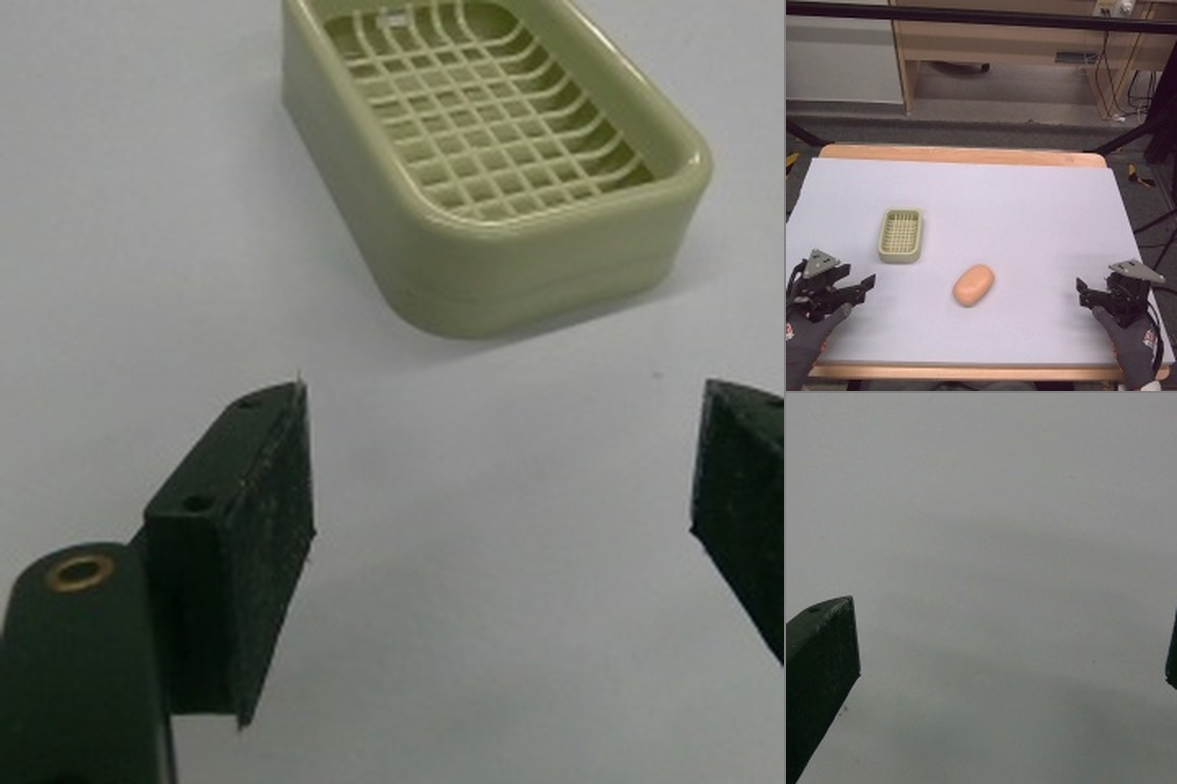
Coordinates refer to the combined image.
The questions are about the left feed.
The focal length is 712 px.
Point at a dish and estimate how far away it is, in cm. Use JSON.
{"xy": [491, 155], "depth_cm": 19.6}
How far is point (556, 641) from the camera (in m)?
0.139
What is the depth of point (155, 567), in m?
0.069
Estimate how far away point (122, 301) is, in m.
0.174
